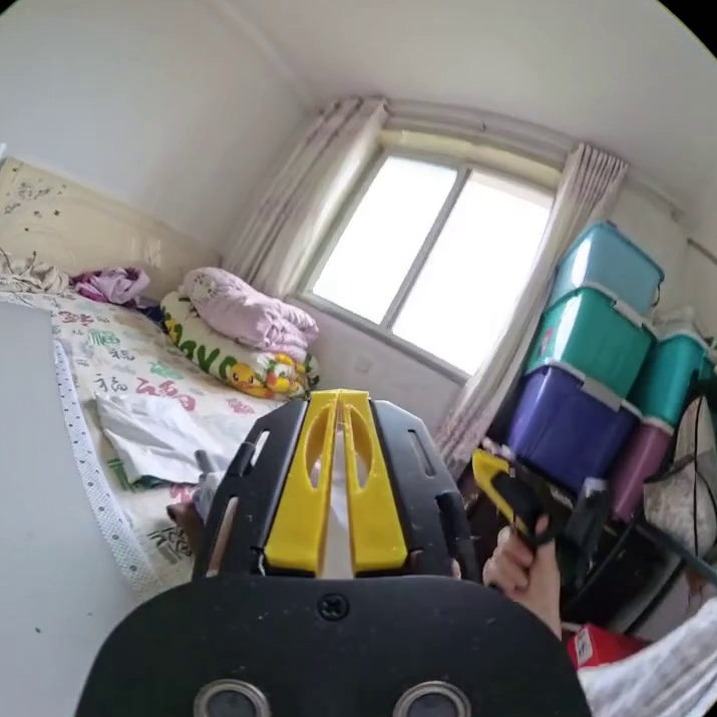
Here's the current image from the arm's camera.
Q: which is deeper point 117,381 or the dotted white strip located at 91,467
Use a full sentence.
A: Of point 117,381 and the dotted white strip located at 91,467, the one sitting further away is point 117,381.
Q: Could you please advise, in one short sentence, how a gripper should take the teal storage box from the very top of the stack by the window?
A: Grip it firmly by its sides and lift it straight up, keeping it level so the boxes below stay steady.
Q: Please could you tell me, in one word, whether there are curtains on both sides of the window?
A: Yes
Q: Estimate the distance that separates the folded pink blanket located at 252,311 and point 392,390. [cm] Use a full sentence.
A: From the folded pink blanket located at 252,311 to point 392,390 it is 89 cm.
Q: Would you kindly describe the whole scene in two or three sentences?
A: This is a bright bedroom, seen at a tilt, with a bed covered in a patterned sheet and folded bedding piled near a curtained window. Colourful plastic storage boxes are stacked on the right, near a hand holding a black and yellow device. A black gripper with yellow fingertips fills the foreground.
